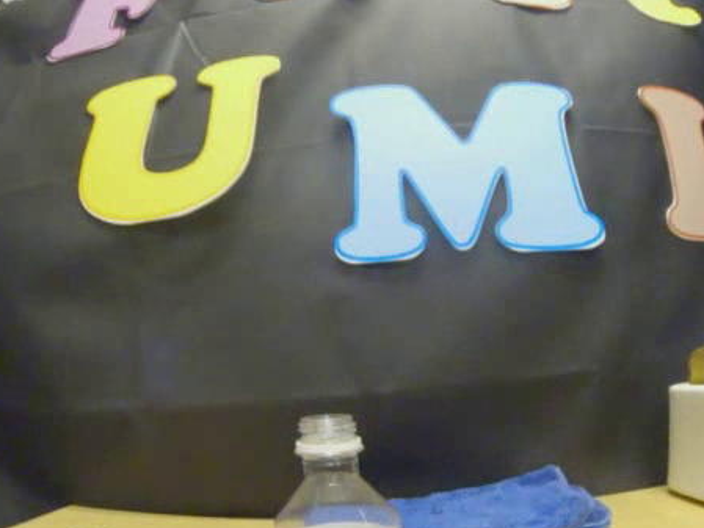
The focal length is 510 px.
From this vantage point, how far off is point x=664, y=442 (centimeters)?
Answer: 57.6 centimeters
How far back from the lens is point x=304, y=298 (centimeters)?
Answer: 67.1 centimeters
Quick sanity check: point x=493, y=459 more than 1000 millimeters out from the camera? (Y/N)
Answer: N
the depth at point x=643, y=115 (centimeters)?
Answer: 72.0 centimeters
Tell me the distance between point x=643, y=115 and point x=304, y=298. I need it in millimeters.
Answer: 655 millimeters
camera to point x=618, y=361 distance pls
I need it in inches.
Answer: 24.1 inches
